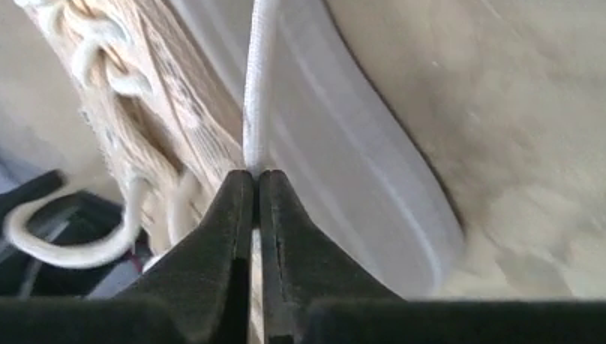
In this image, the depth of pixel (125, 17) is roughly 143 millimeters.
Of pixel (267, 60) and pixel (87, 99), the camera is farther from pixel (87, 99).
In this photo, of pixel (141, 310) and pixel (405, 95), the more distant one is pixel (405, 95).
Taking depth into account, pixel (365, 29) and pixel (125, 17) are 67 millimeters apart.
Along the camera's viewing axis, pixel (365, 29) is 178 millimeters out.
